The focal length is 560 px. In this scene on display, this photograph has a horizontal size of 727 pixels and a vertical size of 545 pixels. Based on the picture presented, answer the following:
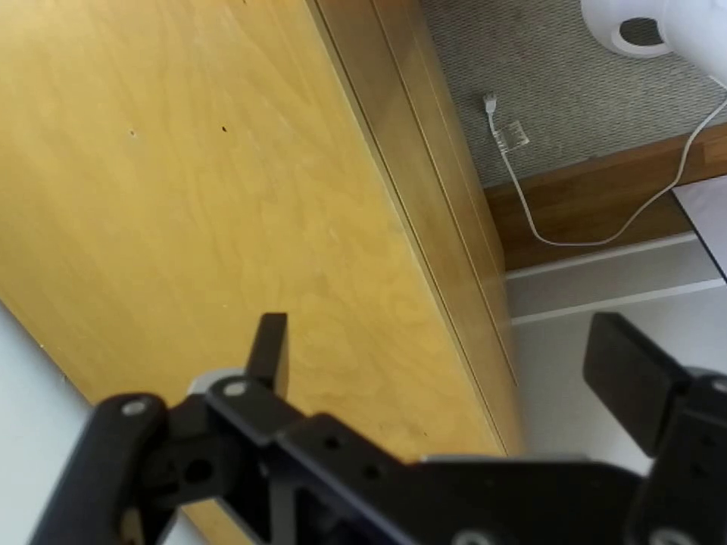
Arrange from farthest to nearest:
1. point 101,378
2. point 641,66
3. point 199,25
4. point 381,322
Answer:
1. point 641,66
2. point 101,378
3. point 381,322
4. point 199,25

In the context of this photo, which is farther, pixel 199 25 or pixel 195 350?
pixel 195 350

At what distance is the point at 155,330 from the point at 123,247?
10.8 cm

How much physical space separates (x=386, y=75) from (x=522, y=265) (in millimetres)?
839

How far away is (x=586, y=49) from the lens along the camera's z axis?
108.1 centimetres

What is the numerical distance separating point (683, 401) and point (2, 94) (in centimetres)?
56.5

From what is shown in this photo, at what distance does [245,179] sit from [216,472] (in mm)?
405

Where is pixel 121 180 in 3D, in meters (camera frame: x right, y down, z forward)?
(-0.228, -0.087, 0.511)

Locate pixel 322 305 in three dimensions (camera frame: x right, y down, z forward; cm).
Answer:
(-4.2, 3.3, 55.5)

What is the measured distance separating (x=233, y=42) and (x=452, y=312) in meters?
0.331

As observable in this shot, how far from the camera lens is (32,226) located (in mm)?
557

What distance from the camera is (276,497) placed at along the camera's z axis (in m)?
0.095

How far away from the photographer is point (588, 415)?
95.0cm

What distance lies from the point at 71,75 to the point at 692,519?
52.5cm

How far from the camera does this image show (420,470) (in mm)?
85

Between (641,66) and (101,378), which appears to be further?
(641,66)

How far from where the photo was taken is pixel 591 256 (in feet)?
4.243

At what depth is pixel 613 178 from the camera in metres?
1.204

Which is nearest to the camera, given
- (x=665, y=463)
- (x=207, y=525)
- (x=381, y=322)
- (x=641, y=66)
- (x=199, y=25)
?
(x=665, y=463)

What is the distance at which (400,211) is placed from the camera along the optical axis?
1.638ft

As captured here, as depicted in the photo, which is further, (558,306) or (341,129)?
(558,306)

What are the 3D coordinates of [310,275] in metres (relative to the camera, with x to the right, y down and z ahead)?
(-0.052, 0.003, 0.537)

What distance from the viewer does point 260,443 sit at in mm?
94
